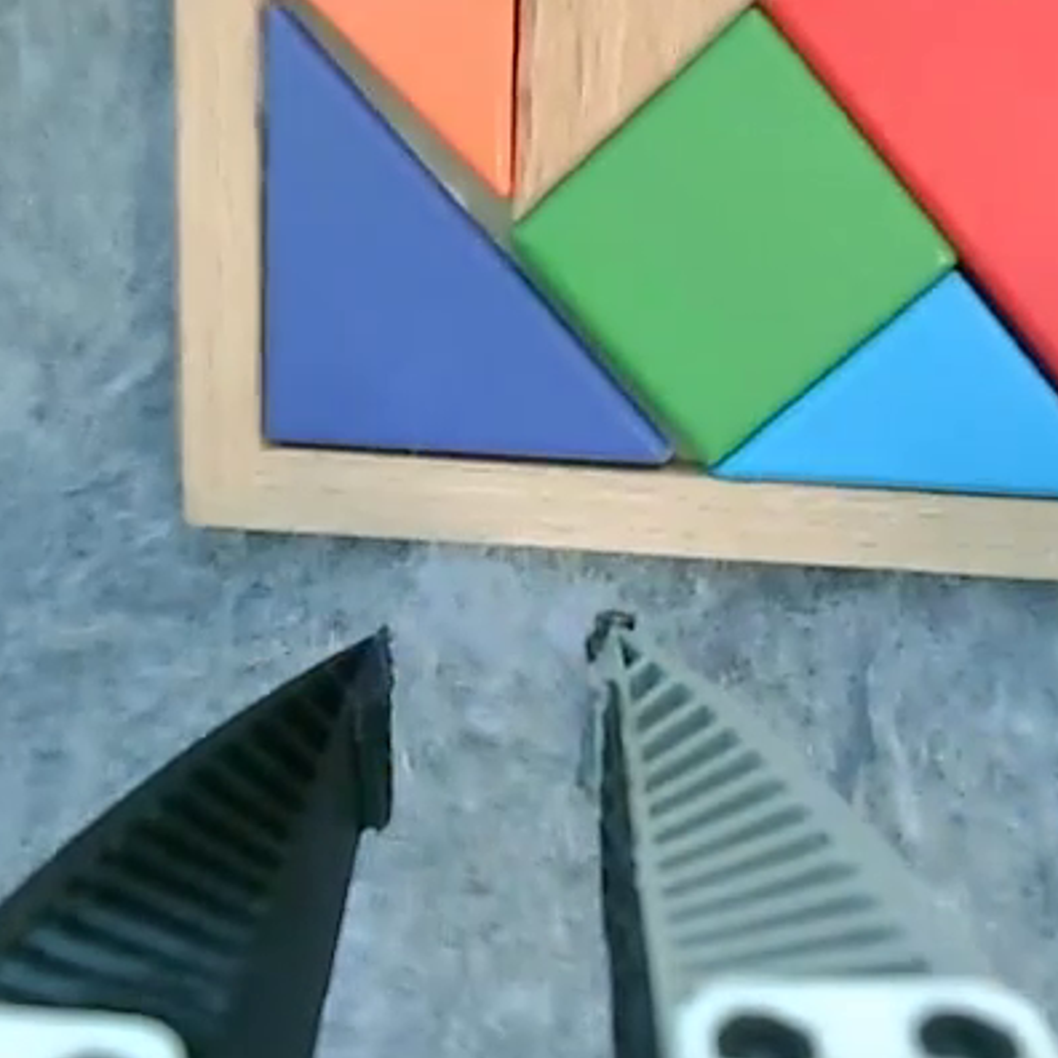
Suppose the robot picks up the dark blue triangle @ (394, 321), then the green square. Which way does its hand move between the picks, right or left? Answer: right
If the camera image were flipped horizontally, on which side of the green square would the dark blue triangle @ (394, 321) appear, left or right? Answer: right
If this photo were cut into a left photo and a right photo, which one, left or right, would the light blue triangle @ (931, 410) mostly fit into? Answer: right
